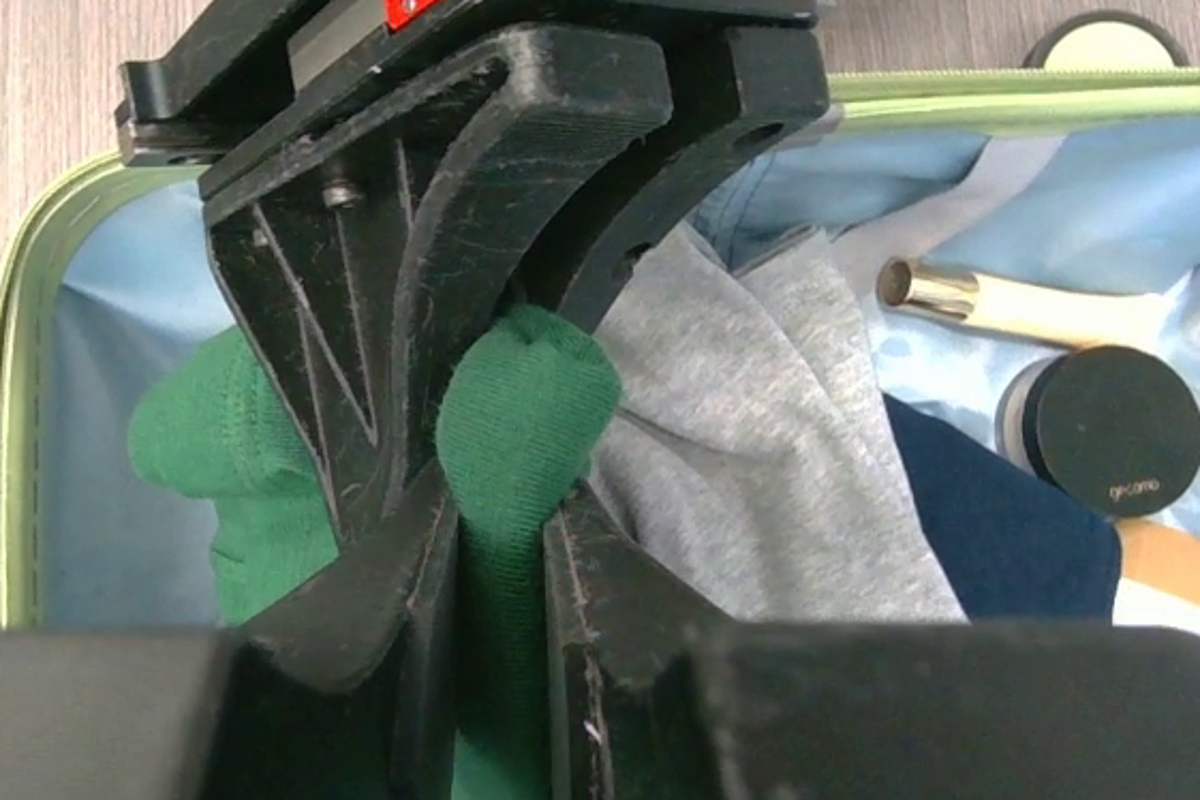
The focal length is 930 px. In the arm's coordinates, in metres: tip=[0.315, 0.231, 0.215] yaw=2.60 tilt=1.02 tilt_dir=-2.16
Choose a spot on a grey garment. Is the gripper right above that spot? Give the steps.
Grey garment: pixel (745, 465)
Going straight down, the gripper lands at: (498, 480)
Gap right in the picture ≈ 0.089 m
Gap up in the picture ≈ 0.009 m
Picture right, in the arm's axes = (cos(yaw), sin(yaw)) = (cos(2.60), sin(2.60)) = (-0.857, 0.516)
Picture up, in the arm's axes = (-sin(yaw), cos(yaw)) = (-0.516, -0.857)
Move = gap right · picture right + gap up · picture up = 0.089 · (-0.857, 0.516) + 0.009 · (-0.516, -0.857) = (-0.081, 0.038) m
Goal = tip + move = (0.315, 0.231) + (-0.081, 0.038) = (0.234, 0.269) m
Distance to move = √((-0.081)² + 0.038²) = 0.089 m
Lined up (within 0.02 m)? 0.089 ≥ 0.02, so no
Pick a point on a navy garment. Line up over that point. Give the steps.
Navy garment: pixel (1023, 544)
Going straight down, the gripper lands at: (498, 480)
Gap right in the picture ≈ 0.178 m
Gap up in the picture ≈ -0.017 m
Picture right, in the arm's axes = (cos(yaw), sin(yaw)) = (cos(2.60), sin(2.60)) = (-0.857, 0.516)
Picture up, in the arm's axes = (-sin(yaw), cos(yaw)) = (-0.516, -0.857)
Move = gap right · picture right + gap up · picture up = 0.178 · (-0.857, 0.516) + (-0.017) · (-0.516, -0.857) = (-0.144, 0.106) m
Goal = tip + move = (0.315, 0.231) + (-0.144, 0.106) = (0.171, 0.337) m
Distance to move = √((-0.144)² + 0.106²) = 0.179 m
Lined up before moving (within 0.02 m)? 0.179 ≥ 0.02, so no
